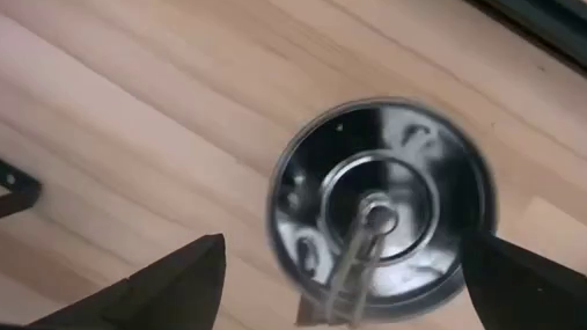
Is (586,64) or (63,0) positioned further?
(63,0)

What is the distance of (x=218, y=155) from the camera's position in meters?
0.216

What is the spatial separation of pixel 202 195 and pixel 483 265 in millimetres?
164

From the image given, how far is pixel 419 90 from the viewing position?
0.199m

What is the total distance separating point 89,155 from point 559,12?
258 millimetres

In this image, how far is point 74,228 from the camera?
0.231 m

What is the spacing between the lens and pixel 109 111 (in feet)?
0.718

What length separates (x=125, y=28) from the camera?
0.211 metres

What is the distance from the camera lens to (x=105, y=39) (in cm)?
21.3

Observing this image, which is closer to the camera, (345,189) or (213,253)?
(213,253)

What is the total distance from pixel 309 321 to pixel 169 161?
0.127m

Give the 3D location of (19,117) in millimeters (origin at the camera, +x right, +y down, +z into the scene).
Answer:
(-159, -27, 225)

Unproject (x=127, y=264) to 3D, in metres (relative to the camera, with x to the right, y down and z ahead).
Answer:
(-0.101, 0.061, 0.231)

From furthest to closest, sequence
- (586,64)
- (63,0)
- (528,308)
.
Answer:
1. (63,0)
2. (586,64)
3. (528,308)

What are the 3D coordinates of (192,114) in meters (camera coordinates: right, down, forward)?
(-0.056, -0.028, 0.214)

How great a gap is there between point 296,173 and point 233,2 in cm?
9.6

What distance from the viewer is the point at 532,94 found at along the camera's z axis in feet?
0.633

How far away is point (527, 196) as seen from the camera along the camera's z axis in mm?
201

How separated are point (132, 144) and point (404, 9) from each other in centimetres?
16.7

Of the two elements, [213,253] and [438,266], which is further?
[438,266]

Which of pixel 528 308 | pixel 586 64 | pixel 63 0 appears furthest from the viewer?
pixel 63 0

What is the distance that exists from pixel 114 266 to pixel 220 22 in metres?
0.158

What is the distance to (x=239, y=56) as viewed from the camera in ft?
0.678
